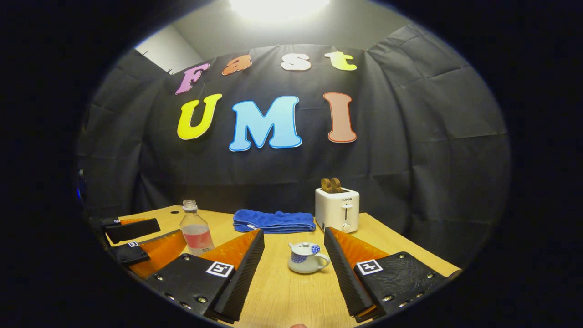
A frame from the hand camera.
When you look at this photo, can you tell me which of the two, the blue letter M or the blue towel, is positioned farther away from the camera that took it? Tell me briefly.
The blue letter M lies farther out.

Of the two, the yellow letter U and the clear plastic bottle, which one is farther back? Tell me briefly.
Looks like the yellow letter U.

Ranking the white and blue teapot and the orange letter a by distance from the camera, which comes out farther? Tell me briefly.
It's the orange letter a.

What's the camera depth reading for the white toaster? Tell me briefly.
Maybe 42.2 centimeters.

